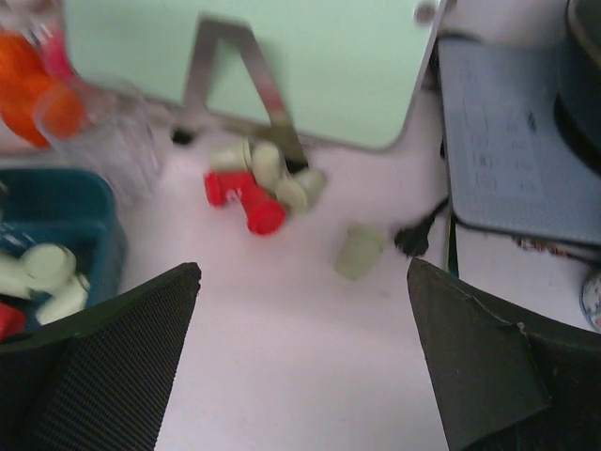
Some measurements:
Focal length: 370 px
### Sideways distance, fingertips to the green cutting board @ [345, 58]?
Relative to the jaws, the side-to-side position of the green cutting board @ [345, 58] is 42 mm right.

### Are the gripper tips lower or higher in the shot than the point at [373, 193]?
The gripper tips are lower in the shot.

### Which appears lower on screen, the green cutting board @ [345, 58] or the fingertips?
The fingertips are lower in the picture.

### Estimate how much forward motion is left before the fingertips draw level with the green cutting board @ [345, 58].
The gripper's remaining advance to be level with the green cutting board @ [345, 58] is 236 mm.

